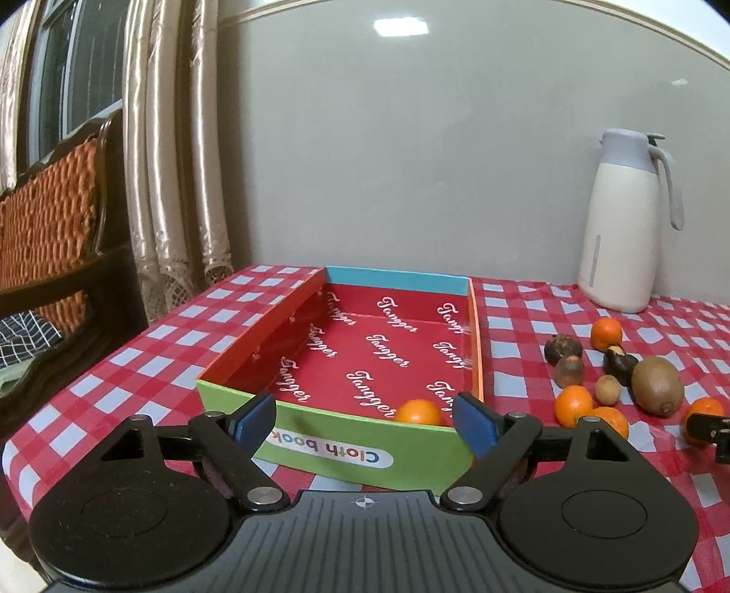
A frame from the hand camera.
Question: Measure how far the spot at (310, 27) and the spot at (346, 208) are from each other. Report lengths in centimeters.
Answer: Straight line: 38cm.

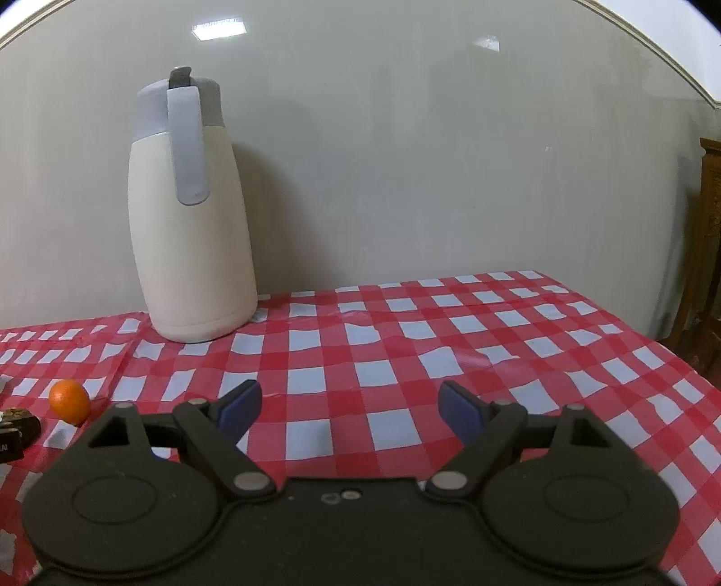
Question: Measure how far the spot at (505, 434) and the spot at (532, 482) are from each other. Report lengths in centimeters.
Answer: Straight line: 2cm.

